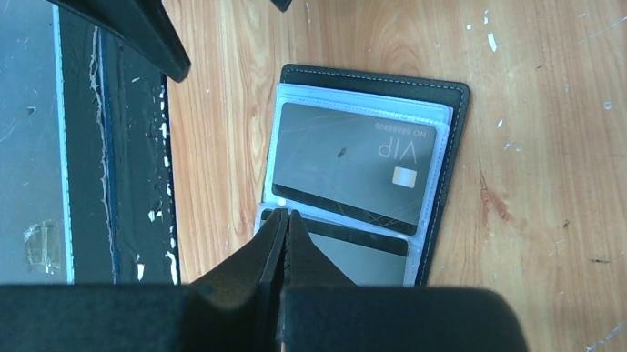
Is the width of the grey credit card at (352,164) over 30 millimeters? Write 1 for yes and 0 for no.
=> 1
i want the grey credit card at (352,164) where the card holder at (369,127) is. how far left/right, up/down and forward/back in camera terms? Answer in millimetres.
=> 7 millimeters to the right / 18 millimeters up / 6 millimeters back
